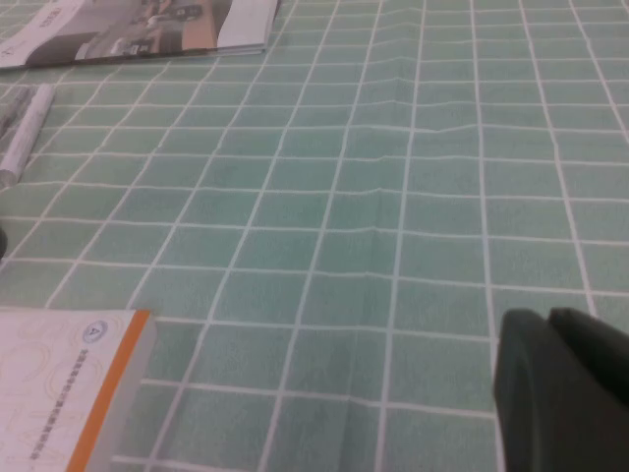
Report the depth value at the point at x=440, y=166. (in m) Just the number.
0.400
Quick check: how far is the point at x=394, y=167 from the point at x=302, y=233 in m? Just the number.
0.089
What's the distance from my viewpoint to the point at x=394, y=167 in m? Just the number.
0.404
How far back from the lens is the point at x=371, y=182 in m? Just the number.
0.394
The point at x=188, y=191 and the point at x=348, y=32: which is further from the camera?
point at x=348, y=32
